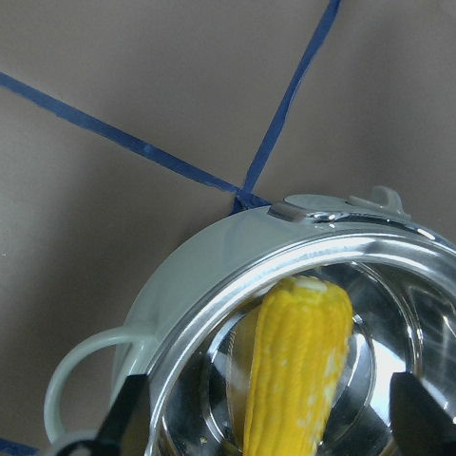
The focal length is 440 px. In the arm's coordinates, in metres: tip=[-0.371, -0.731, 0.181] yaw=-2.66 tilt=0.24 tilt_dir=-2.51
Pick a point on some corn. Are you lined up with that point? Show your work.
Corn: pixel (304, 318)
Spot straight below the gripper: (194, 289)
Gap right in the image ≈ 0.046 m
Gap up in the image ≈ 0.002 m
Image right, in the arm's axes = (cos(yaw), sin(yaw)) = (cos(-2.66), sin(-2.66)) = (-0.886, -0.463)
Image up, in the arm's axes = (-sin(yaw), cos(yaw)) = (0.463, -0.886)
Move = gap right × image right + gap up × image up = 0.046 × (-0.886, -0.463) + 0.002 × (0.463, -0.886) = (-0.040, -0.023) m
Goal = tip + move = (-0.371, -0.731) + (-0.040, -0.023) = (-0.411, -0.754) m
Distance to move = √((-0.040)² + (-0.023)²) = 0.046 m
Lined up (within 0.02 m)? 0.046 ≥ 0.02, so no
